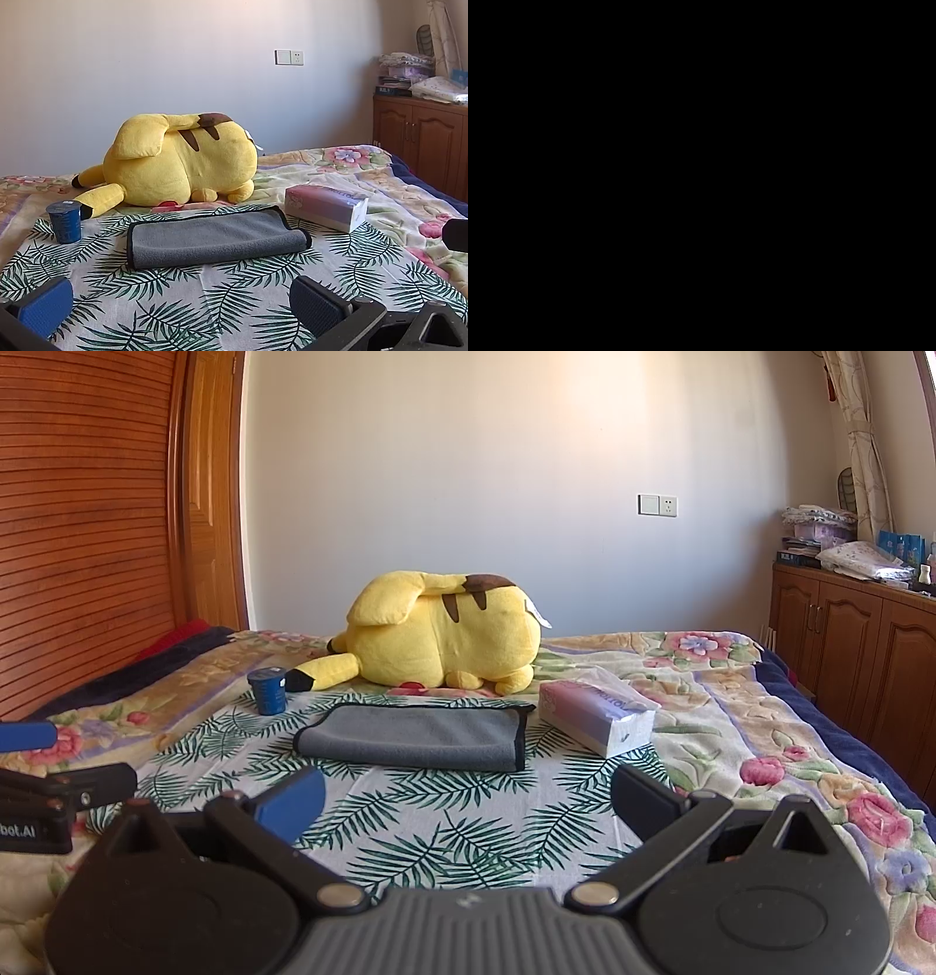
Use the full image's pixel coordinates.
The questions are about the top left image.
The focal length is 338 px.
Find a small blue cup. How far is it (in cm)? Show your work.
Position in the image: (64, 221)
Edges: (64, 200), (64, 244)
Size in the image = 244 - 200 = 44 px
True size ≈ 7.9 cm
Depth = focal length · true size / size in the image = 338 · 7.9 / 44 = 60.7 cm
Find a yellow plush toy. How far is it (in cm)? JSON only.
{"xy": [181, 165], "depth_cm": 78.7}
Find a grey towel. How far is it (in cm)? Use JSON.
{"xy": [217, 238], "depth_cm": 55.6}
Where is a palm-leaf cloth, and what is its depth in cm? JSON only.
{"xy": [172, 322], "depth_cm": 37.3}
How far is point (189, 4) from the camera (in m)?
1.554
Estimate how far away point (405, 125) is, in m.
1.500
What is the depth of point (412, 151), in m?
1.462
